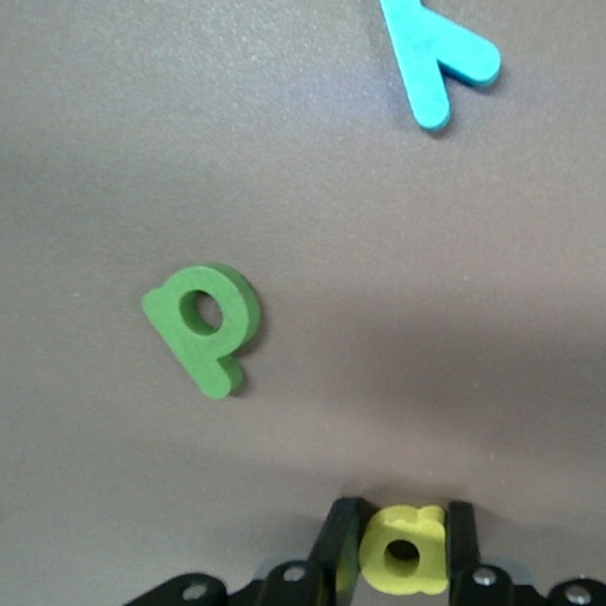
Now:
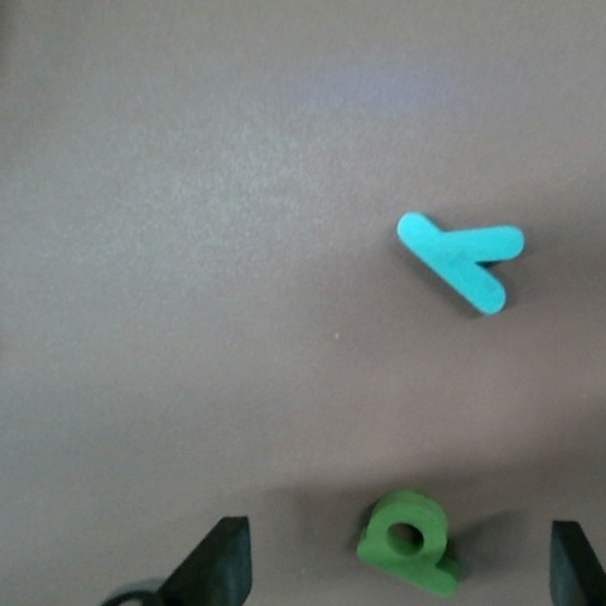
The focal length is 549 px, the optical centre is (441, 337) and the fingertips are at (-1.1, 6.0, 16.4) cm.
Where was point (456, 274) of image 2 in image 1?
[412, 61]
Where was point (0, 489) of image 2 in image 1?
out of view
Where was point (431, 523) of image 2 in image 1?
[238, 311]
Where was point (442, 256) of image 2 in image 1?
[408, 32]
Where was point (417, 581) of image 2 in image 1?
[190, 365]
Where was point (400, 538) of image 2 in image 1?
[198, 309]
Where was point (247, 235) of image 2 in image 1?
out of view
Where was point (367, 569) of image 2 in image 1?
[144, 324]
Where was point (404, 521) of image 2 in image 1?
[211, 293]
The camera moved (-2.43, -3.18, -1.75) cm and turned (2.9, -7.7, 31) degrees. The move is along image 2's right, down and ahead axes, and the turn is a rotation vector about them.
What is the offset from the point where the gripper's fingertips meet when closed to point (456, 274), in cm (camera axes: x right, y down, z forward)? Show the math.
Match in image 1: (412, 61)
Lens distortion: small
With the camera's turn undone = (412, 61) rotated by (-2.9, 7.7, -31) degrees = (356, 130)
Parallax in y = 130 - 274 = -144 px
Pixels from centre = 130 - 337 = -207 px
Depth = (focal length * move down - pixels from centre * move ahead) / parallax = (549 * (-3.18) - (-207) * (-1.75)) / (-144) = (-1745.82 - 362.25) / (-144) = -2108.07 / (-144) = 14.6 cm
Right of the camera = (x - centre x) * depth / focal length = (456 - 441) * 14.6 / 549 = 0.4 cm
Down from the camera = (y - centre y) * depth / focal length = (274 - 337) * 14.6 / 549 = -1.7 cm
Offset = (right, down, depth) - fingertips = (0.4, -1.7, 14.6) - (-1.1, 6.0, 16.4) = (1.5, -7.7, -1.8) cm
Between the fingers? no
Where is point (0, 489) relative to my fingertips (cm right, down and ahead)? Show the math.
Match in image 1: out of view, so can't triangulate
Estimated depth ≈ 17.0 cm
Right of the camera ≈ -13.8 cm
Down from the camera ≈ 4.8 cm
Offset = (right, down, depth) - fingertips = (-13.8, 4.8, 17.0) - (-1.1, 6.0, 16.4) = (-12.7, -1.2, 0.6) cm
Between the fingers? no
